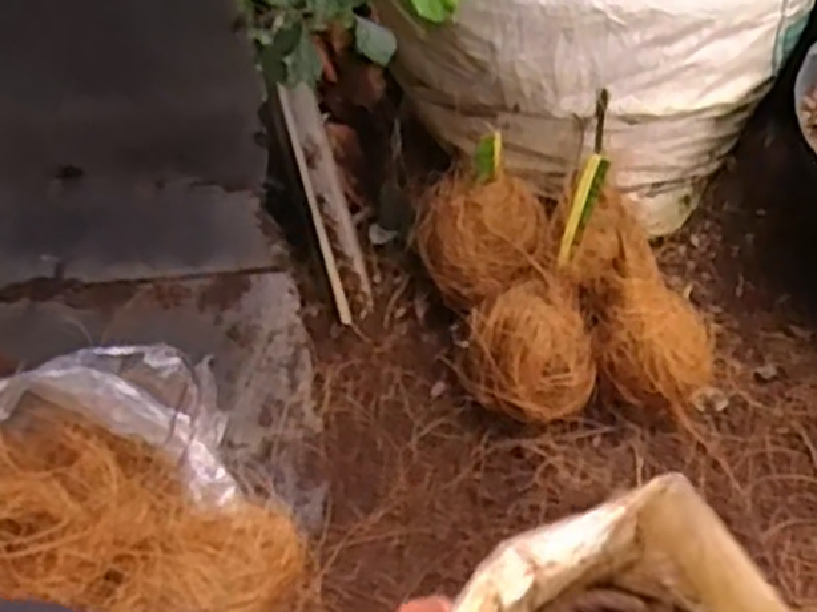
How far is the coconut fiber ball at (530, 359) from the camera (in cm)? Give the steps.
Endpoints: (529, 277), (529, 423)
Actual size ≈ 10.4 cm
Size in pixels = 423 − 277 = 146 px
Focal length ≈ 1040 px
Depth = focal length × actual size / size in pixels = 1040 × 10.4 / 146 = 74.1 cm
